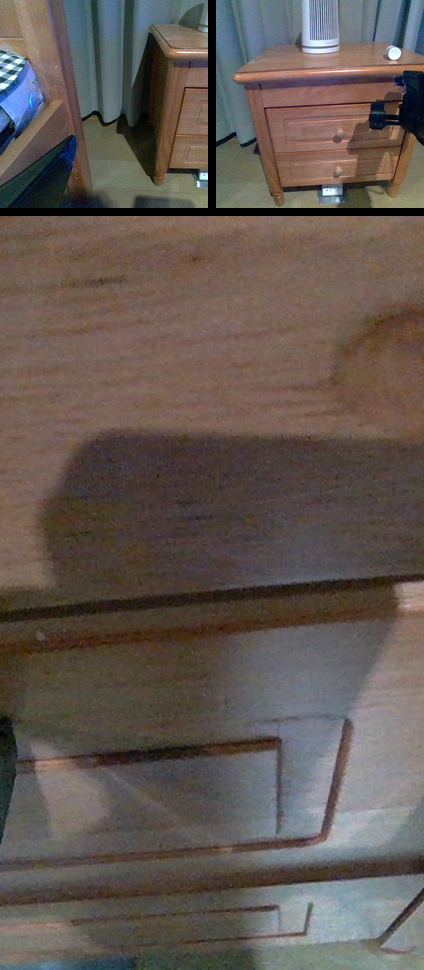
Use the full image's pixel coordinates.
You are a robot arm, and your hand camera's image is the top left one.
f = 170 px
**Fingertips to the checked cloth at <7, 70>, what's the distance in millimetres? Just the number.**
267

